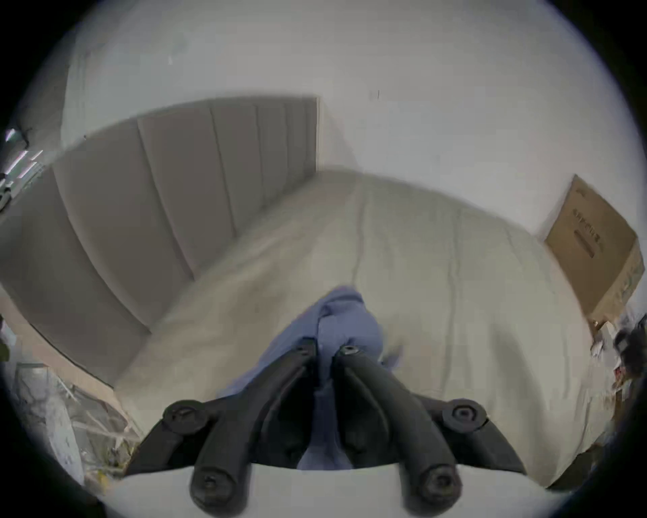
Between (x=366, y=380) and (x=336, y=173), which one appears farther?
(x=336, y=173)

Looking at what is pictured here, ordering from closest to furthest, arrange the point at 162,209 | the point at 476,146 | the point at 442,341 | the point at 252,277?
1. the point at 162,209
2. the point at 442,341
3. the point at 252,277
4. the point at 476,146

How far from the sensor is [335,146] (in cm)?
87.3

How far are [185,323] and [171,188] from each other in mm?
257

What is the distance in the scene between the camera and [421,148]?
0.74 metres

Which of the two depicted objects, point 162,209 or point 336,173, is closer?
point 162,209

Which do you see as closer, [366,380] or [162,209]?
[366,380]

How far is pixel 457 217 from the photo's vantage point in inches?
25.78

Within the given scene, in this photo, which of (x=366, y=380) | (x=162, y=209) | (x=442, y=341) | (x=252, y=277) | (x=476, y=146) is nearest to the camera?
(x=366, y=380)

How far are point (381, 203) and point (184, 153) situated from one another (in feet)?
2.13

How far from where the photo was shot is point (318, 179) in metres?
0.89

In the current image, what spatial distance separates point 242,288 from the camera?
378 millimetres

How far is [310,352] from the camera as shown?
9.1cm

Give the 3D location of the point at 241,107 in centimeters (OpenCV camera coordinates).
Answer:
(-19.5, -36.5, 33.4)

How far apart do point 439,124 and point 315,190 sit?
2.202 ft

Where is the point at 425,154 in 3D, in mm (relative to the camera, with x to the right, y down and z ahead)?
(486, -503, 748)

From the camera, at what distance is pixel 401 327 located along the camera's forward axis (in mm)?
316

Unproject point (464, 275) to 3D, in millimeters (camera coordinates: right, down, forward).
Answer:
(367, 40, 413)

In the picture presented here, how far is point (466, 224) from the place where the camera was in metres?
0.62

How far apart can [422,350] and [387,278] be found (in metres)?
0.18

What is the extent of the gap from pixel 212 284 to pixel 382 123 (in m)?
0.94

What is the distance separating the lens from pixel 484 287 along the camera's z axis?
1.245 ft

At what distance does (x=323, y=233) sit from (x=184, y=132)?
0.42 metres
